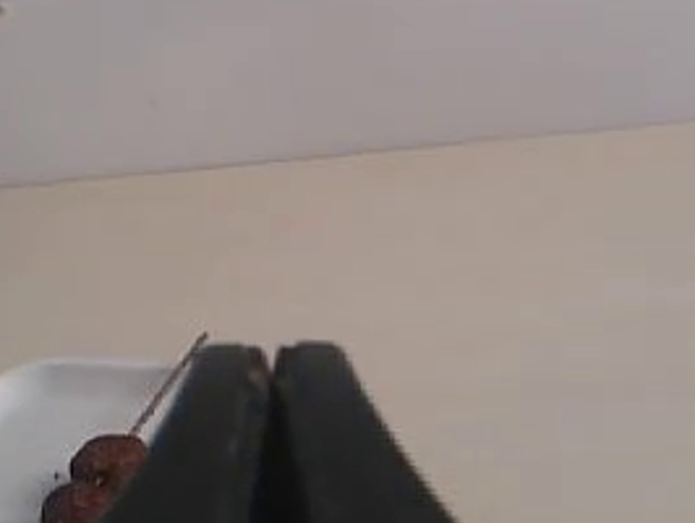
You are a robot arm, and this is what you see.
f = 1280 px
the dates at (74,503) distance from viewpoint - 48cm
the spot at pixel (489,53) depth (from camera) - 69cm
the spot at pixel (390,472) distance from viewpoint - 10cm
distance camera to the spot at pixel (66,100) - 77cm
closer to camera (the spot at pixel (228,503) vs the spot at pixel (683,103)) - the spot at pixel (228,503)
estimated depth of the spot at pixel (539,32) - 67cm
